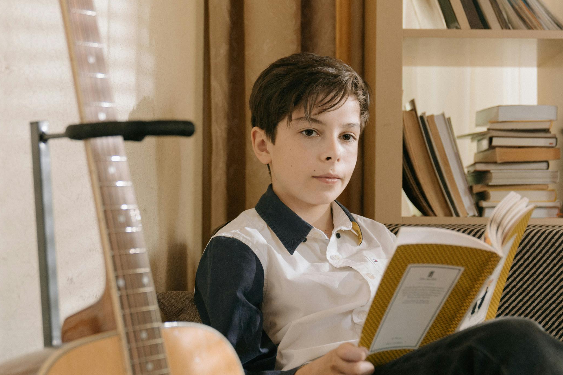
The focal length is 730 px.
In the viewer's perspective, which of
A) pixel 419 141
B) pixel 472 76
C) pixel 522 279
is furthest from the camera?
pixel 472 76

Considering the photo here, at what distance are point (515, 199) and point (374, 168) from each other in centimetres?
63

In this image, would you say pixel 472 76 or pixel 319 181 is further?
pixel 472 76

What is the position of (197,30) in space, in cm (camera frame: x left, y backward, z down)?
(19, -161, -35)

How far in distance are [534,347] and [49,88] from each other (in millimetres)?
604

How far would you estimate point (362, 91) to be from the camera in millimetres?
1227

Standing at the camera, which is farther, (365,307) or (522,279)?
(522,279)

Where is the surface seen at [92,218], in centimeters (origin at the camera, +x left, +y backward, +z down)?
(25, -98, 4)

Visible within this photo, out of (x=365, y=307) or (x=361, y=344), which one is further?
(x=365, y=307)

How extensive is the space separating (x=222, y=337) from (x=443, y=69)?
1424 millimetres

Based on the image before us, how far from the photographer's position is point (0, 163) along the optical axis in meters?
0.74

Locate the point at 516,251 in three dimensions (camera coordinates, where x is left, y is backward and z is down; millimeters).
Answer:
(-371, -1150, 101)

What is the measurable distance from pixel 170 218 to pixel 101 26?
0.44 meters

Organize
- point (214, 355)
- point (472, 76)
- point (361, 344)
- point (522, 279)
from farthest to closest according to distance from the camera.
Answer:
point (472, 76)
point (522, 279)
point (361, 344)
point (214, 355)

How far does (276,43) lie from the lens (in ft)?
5.26

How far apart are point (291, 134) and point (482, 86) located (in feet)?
3.26

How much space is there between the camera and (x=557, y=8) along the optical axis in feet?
5.60

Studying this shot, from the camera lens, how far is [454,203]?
156 cm

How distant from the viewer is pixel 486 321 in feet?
2.82

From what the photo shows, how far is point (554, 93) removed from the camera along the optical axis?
5.72 ft

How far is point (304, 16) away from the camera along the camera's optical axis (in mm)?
1693

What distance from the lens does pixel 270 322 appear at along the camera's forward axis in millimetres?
1116

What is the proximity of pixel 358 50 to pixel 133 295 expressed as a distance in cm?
119
